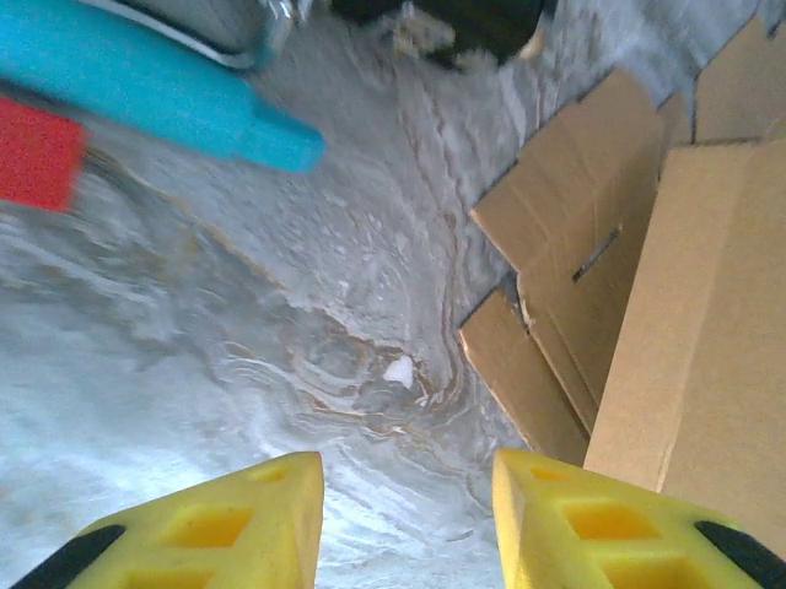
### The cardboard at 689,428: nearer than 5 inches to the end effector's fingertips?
No

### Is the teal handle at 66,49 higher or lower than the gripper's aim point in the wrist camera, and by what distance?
Up 3.0 inches

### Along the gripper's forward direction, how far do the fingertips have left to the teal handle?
3.6 inches

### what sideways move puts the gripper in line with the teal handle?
Left 4.0 inches

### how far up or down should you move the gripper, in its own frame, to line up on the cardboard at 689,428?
Down 4.1 inches

